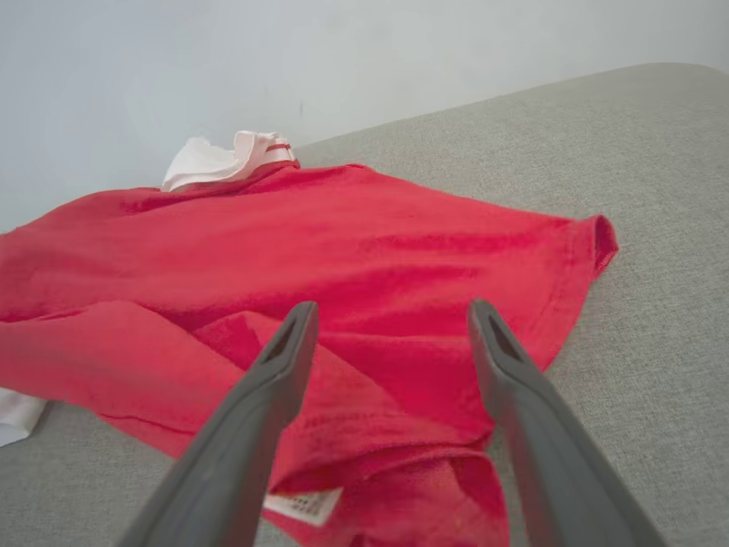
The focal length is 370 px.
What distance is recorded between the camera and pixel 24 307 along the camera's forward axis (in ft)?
0.840

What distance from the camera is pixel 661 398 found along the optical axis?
0.438ft

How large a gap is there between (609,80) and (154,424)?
1.556 ft

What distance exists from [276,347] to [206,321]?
0.143m

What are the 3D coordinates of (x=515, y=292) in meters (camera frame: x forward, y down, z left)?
(0.187, 0.010, -0.079)

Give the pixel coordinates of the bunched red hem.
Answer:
(405,455)

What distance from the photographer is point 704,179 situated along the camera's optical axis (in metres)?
0.209

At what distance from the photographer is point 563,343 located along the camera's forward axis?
159 mm

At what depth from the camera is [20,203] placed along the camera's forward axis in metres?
0.698

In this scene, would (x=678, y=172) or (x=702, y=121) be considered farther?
(x=702, y=121)

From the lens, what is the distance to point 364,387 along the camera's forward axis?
0.526 feet

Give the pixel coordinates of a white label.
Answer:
(301, 504)

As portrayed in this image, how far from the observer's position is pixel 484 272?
7.93 inches

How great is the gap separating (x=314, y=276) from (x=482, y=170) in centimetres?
14.9

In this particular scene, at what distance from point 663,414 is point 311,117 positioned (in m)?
0.575

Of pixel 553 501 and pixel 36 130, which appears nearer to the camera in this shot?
pixel 553 501

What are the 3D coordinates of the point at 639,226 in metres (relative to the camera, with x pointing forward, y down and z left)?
(0.195, -0.027, -0.153)

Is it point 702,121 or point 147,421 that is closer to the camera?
point 147,421

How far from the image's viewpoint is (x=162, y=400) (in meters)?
0.181
